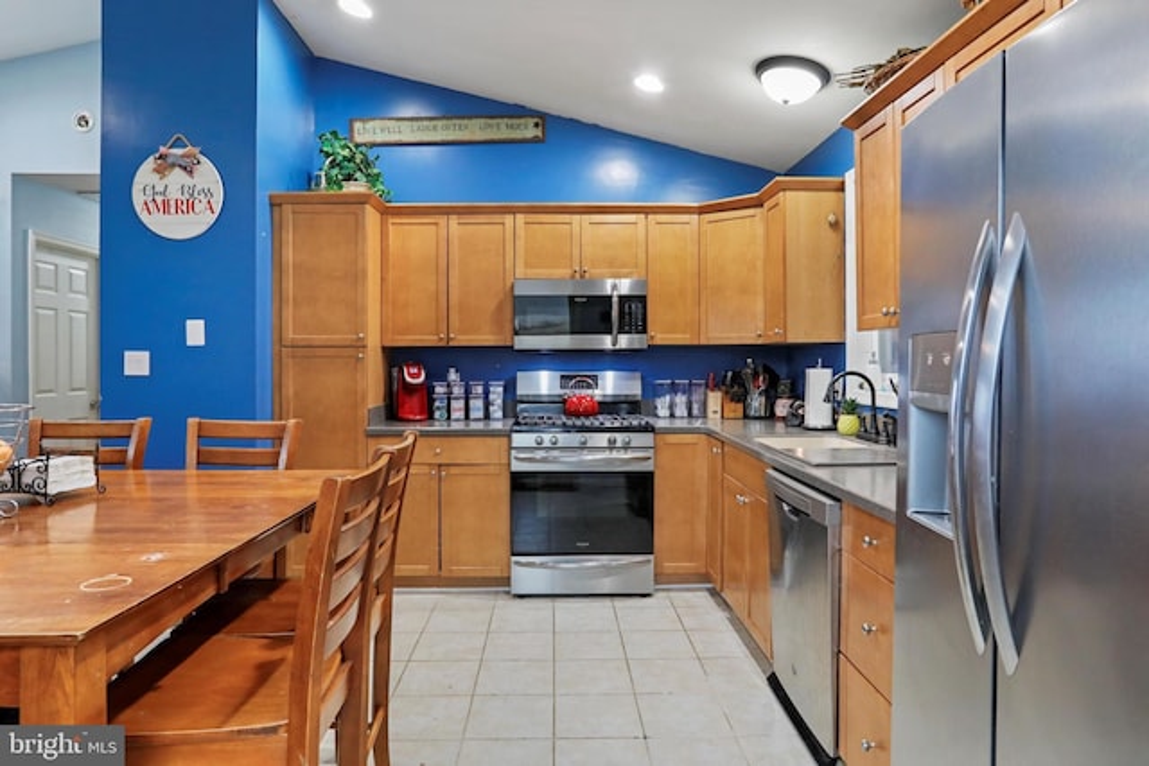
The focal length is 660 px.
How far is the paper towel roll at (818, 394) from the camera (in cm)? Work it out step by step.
Opposite edges: (818, 366), (818, 429)
Physical size ~ 33.4 cm
Apparent size = 429 - 366 = 63 px
Depth = focal length * physical size / apparent size = 660 * 33.4 / 63 = 349.9 cm
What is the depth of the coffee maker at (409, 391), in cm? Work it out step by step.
Opposite edges: (410, 361), (412, 421)
Physical size ~ 36.7 cm
Apparent size = sqrt((412 - 410)**2 + (421 - 361)**2) = 60 px
Depth = focal length * physical size / apparent size = 660 * 36.7 / 60 = 403.7 cm
